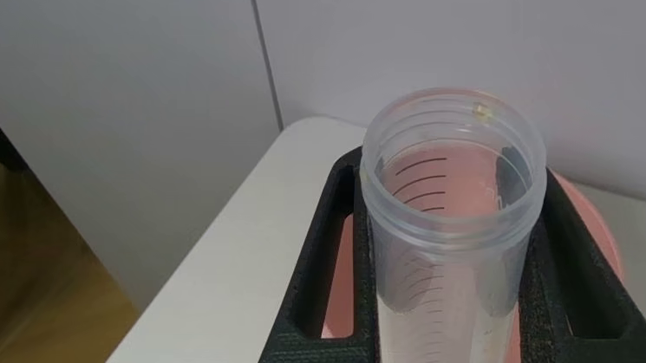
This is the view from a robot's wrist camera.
**Question:** I want to know how far the spot at pixel (352, 54) is from the camera. Use millimeters. Roughly is fine.
**Answer:** 388

**Question:** I want to know how far the spot at pixel (323, 87) is from the camera. Use millimeters. Roughly is fine.
**Answer:** 425

**Question:** I want to know how far the spot at pixel (88, 262) is from the camera. Use millimeters. Roughly is fine.
**Answer:** 1342

**Question:** I want to know how far the spot at pixel (60, 119) is from the camera. Use millimeters. Roughly is fine.
**Answer:** 648

**Question:** I want to know how far the spot at pixel (119, 22) is from the camera. Use millimeters. Roughly is fine.
**Answer:** 474

**Question:** I want to know how far the spot at pixel (222, 259) is from the camera. Use millimeters. Roughly is fine.
**Answer:** 377

**Question:** Please estimate how far the spot at pixel (222, 259) lies from the spot at pixel (60, 119). Use millimeters. Roughly is fine.
**Answer:** 369

